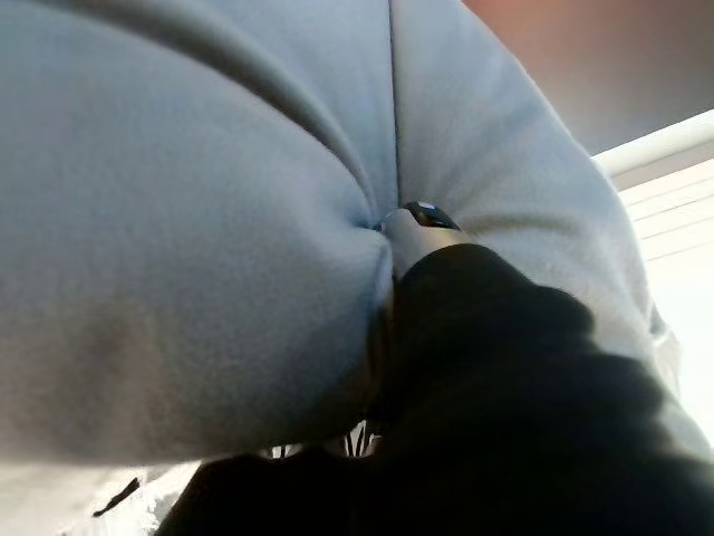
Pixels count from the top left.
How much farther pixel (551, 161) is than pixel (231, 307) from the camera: 3 cm.
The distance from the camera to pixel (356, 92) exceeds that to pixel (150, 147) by 4 cm.
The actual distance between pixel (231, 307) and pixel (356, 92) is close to 7 cm.
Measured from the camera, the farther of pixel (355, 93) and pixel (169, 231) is pixel (355, 93).
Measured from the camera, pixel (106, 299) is 6 cm away.
